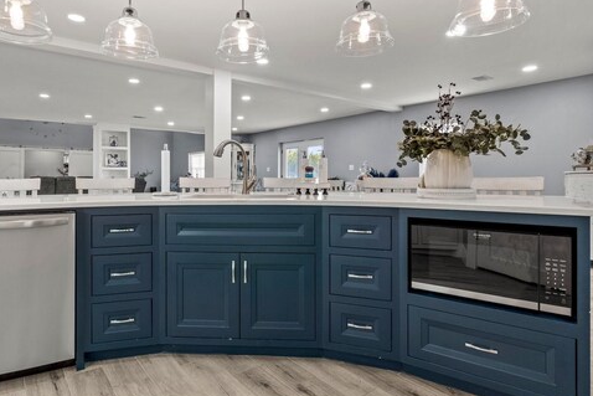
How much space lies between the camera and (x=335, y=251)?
201 cm

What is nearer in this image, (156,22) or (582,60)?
(156,22)

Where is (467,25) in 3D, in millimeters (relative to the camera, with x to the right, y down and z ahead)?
(952, -979, 2158)

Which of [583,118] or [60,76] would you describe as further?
[583,118]

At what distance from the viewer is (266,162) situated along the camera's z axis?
11.4 metres

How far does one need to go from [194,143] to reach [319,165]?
33.1 ft

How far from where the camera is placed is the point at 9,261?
5.26 ft

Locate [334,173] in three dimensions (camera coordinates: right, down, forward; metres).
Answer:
(0.90, -0.63, 9.37)

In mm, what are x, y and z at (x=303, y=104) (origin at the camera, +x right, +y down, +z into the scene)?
(107, -1862, 7318)

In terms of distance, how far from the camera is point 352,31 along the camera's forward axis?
2323 millimetres

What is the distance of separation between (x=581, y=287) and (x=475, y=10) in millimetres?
1419

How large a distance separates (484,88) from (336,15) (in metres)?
3.96

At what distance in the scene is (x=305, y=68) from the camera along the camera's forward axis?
4.88 metres

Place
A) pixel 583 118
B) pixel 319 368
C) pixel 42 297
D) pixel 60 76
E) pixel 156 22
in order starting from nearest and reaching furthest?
pixel 42 297
pixel 319 368
pixel 156 22
pixel 60 76
pixel 583 118

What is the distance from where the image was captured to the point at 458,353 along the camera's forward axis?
179cm

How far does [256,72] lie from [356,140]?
422cm

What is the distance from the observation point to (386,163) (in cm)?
807

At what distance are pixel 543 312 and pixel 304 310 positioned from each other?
3.45ft

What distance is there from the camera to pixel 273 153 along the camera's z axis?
11.1m

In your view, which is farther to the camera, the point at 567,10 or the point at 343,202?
the point at 567,10

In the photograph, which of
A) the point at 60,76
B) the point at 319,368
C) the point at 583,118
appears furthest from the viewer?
the point at 583,118

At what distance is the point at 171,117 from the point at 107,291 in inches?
274

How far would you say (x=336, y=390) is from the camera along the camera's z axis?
71.2 inches
